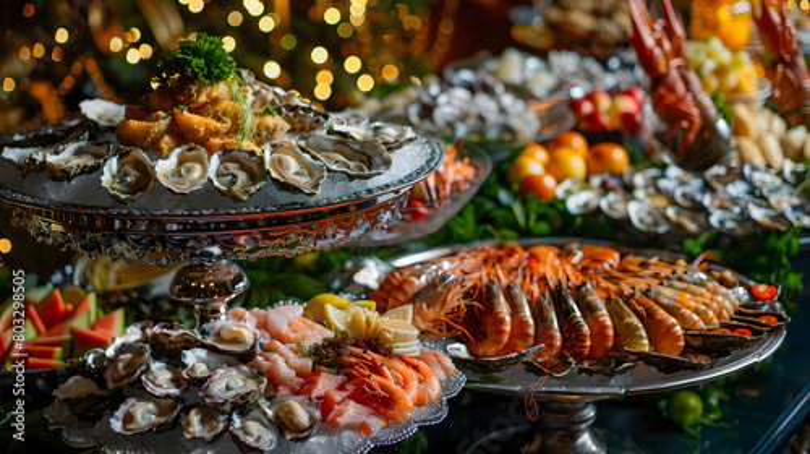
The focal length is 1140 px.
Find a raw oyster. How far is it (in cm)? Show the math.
Position in the image: (349, 154)
Edge pixels: (298, 141), (389, 164)
Span in pixels = √((389 − 298)² + (164 − 141)²) = 94 px
Physical span ≈ 9.3 cm
Distance from the camera = focal length × physical span ÷ span in pixels = 1140 × 9.3 ÷ 94 = 112.8 cm
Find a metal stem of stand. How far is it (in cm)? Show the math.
Position in the image: (209, 286)
Edge pixels: (175, 299), (243, 273)
Span in pixels = √((243 − 175)² + (299 − 273)²) = 73 px
Physical span ≈ 7.6 cm
Distance from the camera = focal length × physical span ÷ span in pixels = 1140 × 7.6 ÷ 73 = 118.7 cm
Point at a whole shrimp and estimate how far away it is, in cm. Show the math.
Position in the image: (491, 323)
Edge pixels: (485, 355), (499, 284)
Span in pixels = √((499 − 485)² + (355 − 284)²) = 72 px
Physical span ≈ 8.0 cm
Distance from the camera = focal length × physical span ÷ span in pixels = 1140 × 8.0 ÷ 72 = 126.7 cm
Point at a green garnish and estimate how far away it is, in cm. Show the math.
Position in the image: (196, 60)
Edge pixels: (157, 67), (229, 55)
Span in pixels = √((229 − 157)² + (67 − 55)²) = 73 px
Physical span ≈ 7.2 cm
Distance from the camera = focal length × physical span ÷ span in pixels = 1140 × 7.2 ÷ 73 = 112.4 cm
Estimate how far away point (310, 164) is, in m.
1.085
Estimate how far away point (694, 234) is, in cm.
161.6
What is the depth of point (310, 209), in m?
1.046
